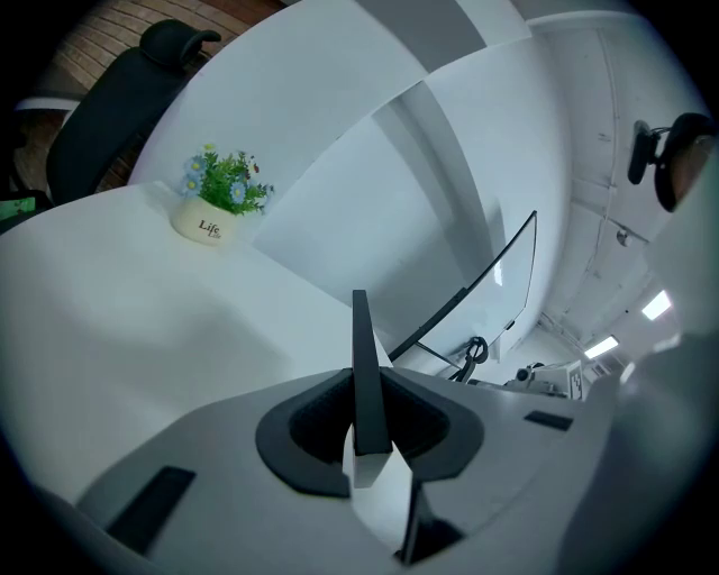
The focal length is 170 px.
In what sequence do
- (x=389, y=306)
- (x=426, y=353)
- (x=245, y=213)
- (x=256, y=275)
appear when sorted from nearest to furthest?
(x=245, y=213)
(x=256, y=275)
(x=389, y=306)
(x=426, y=353)

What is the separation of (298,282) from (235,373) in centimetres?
33.9

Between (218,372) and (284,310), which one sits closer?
(218,372)

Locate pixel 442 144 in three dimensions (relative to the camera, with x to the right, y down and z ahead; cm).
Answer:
(32.1, -57.0, 52.1)

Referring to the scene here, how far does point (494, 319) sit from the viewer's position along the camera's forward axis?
103.1 centimetres

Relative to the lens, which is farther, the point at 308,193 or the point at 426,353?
the point at 426,353

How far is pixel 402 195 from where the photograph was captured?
0.660m

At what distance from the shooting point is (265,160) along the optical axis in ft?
1.001

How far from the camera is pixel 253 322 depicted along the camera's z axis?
0.238 metres

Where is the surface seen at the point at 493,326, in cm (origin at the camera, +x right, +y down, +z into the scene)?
(102.5, 30.8, 110.4)

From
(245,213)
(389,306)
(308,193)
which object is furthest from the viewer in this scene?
(389,306)

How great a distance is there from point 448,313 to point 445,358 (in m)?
0.512

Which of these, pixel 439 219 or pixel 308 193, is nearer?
pixel 308 193

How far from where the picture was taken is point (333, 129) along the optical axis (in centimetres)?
31.7

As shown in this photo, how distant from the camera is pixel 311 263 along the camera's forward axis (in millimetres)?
684

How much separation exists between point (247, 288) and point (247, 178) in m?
0.204

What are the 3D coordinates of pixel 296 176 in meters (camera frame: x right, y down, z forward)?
(-0.158, -0.265, 0.351)

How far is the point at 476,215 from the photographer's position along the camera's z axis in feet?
2.346

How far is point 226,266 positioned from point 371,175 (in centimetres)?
57.2

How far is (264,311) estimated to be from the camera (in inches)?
10.96

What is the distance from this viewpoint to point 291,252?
630mm

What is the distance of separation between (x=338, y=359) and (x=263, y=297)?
202mm

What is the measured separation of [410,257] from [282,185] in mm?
670
